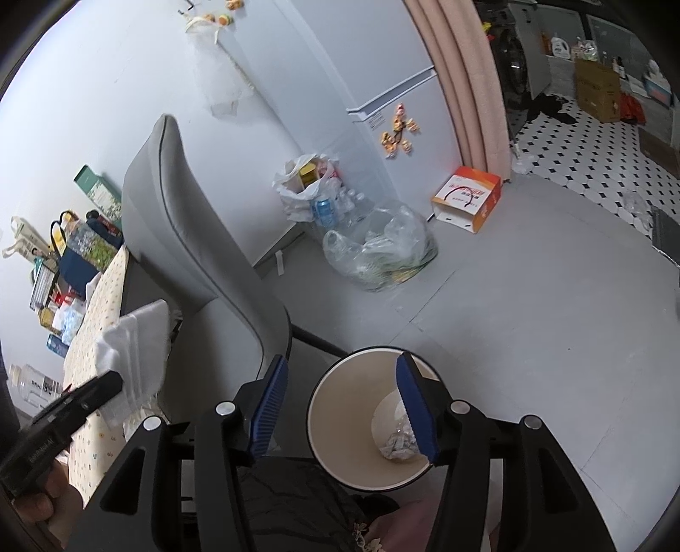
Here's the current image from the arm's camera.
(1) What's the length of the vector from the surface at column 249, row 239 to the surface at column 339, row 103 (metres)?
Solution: The straight-line distance between the surface at column 249, row 239 and the surface at column 339, row 103 is 0.811 metres.
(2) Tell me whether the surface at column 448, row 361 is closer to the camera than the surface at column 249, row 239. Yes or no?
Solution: yes
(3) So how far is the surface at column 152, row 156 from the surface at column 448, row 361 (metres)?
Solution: Going straight from the surface at column 152, row 156 to the surface at column 448, row 361 covers 0.881 metres.
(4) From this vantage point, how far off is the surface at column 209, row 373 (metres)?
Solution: The depth of the surface at column 209, row 373 is 0.545 metres.
